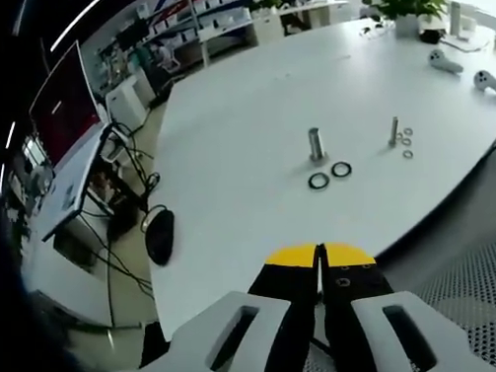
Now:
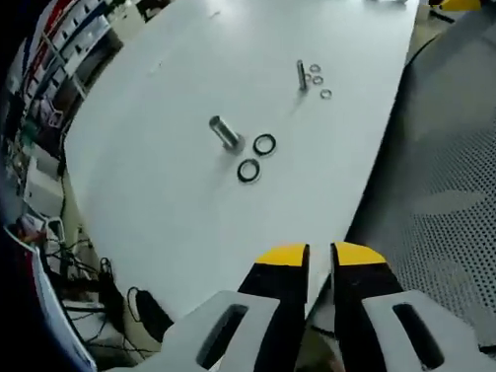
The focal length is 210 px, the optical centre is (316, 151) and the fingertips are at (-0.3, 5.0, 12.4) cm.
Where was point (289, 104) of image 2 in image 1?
[375, 149]
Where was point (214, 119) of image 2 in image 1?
[313, 130]
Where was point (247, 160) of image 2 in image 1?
[321, 173]
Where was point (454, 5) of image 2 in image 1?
out of view
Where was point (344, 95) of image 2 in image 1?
[422, 160]
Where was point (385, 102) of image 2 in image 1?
[452, 179]
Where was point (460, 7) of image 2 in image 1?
out of view
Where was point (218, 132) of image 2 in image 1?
[312, 141]
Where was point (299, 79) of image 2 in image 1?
[391, 132]
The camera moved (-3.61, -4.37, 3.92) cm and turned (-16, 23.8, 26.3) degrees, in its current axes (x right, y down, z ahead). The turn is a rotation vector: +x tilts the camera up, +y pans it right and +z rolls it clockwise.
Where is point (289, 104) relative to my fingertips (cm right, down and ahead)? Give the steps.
In image 1: (375, 149)
Lens distortion: too large to triangulate
Depth ≈ 32.6 cm
Right of the camera ≈ -4.2 cm
Down from the camera ≈ -7.5 cm
From the fingertips = (right, down, depth) - fingertips = (-4.2, -7.5, 32.6) - (-0.3, 5.0, 12.4) = (-3.9, -12.5, 20.2) cm
Between the fingers? no
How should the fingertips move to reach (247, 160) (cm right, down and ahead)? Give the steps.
In image 1: (321, 173)
Lens distortion: small
Without the rotation = (321, 173) rotated by (16, -23.8, -26.3) degrees = (228, 131)
Disparity in y = 131 - 160 = -29 px
Pixels from centre = 131 - 151 = -20 px
Depth = (focal length × move down - pixels from centre × move ahead) / disparity = (210 × (-4.37) - (-20) × 3.92) / (-29) = (-917.7 - (-78.4)) / (-29) = -839.3 / (-29) = 28.9 cm
Right of the camera ≈ -9.9 cm
Down from the camera ≈ 1.3 cm
From the fingertips = (right, down, depth) - fingertips = (-9.9, 1.3, 28.9) - (-0.3, 5.0, 12.4) = (-9.6, -3.7, 16.5) cm
Between the fingers? no
